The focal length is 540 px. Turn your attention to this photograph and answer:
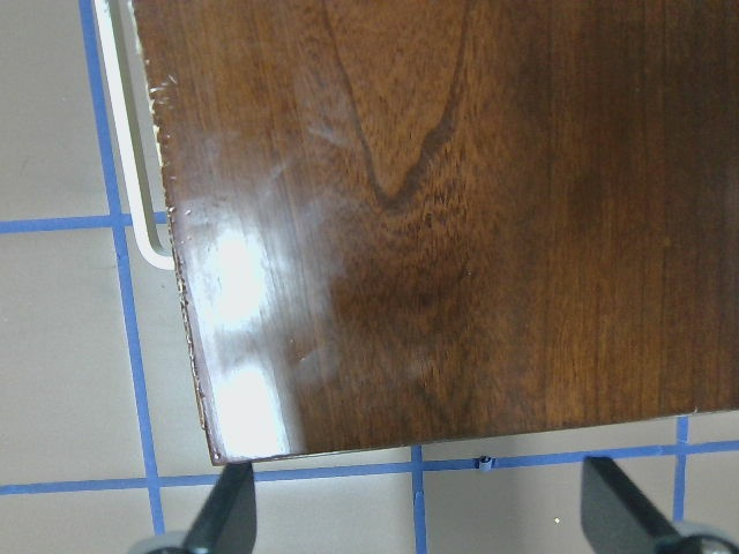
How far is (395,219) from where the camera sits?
0.24 meters

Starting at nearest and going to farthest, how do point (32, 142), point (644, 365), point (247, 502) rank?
point (247, 502), point (644, 365), point (32, 142)

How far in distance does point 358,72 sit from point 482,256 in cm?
9.7

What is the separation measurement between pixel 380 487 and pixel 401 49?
38.9cm

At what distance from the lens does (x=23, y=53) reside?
426 millimetres

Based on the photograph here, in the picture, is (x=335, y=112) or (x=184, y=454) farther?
(x=184, y=454)

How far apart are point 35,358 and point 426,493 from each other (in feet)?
1.21

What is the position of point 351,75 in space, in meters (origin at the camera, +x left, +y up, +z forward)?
(0.009, 0.087, 0.228)

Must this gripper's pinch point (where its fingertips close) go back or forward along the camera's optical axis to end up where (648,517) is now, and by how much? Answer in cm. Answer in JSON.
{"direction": "back", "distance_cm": 4.8}

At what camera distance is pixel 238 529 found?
12.8 cm

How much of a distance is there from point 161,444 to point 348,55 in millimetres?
394

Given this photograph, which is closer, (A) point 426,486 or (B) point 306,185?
(B) point 306,185

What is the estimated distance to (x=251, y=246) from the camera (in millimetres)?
240

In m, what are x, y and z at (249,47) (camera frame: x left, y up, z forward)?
(0.052, 0.098, 0.226)

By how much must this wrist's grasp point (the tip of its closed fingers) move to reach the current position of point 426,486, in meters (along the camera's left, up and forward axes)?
(-0.037, -0.132, 0.328)

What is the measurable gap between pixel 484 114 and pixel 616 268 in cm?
9.2

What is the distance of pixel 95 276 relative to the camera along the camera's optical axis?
0.46 metres

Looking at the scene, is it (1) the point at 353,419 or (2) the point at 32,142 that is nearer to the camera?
(1) the point at 353,419

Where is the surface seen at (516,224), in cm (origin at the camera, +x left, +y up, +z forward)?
(-6.4, 2.4, 23.9)

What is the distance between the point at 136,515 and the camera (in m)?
0.49

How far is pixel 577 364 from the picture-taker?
250 mm

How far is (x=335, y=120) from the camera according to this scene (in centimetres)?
23.1

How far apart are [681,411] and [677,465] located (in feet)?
0.94

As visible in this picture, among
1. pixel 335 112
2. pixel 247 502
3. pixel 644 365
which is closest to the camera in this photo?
pixel 247 502

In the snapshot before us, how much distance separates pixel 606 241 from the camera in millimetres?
241

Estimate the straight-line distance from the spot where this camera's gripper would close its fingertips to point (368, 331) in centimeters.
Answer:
9.4

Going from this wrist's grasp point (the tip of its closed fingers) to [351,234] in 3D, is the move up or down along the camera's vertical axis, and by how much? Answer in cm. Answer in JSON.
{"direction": "up", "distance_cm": 7.7}
